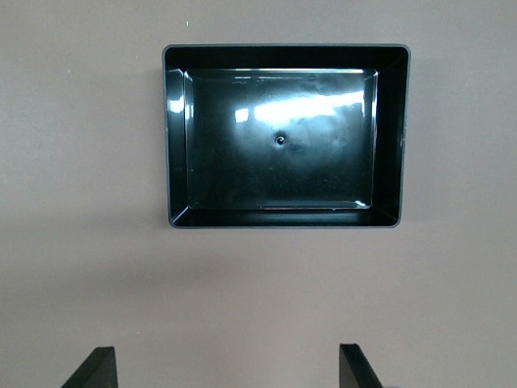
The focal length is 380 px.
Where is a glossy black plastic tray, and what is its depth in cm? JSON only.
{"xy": [286, 134], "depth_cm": 59.6}
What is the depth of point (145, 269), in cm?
63.7
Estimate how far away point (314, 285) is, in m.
0.64
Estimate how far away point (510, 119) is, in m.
0.58
